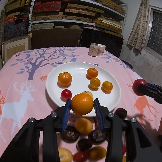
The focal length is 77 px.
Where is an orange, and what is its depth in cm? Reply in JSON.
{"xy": [82, 104], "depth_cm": 10.3}
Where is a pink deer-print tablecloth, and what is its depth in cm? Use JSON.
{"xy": [21, 94], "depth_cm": 19.6}
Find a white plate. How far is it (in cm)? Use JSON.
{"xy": [78, 66], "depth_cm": 34.6}
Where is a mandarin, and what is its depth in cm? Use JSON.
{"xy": [64, 79], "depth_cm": 23.7}
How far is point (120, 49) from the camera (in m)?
1.55
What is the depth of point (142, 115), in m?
0.20
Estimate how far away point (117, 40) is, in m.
1.39
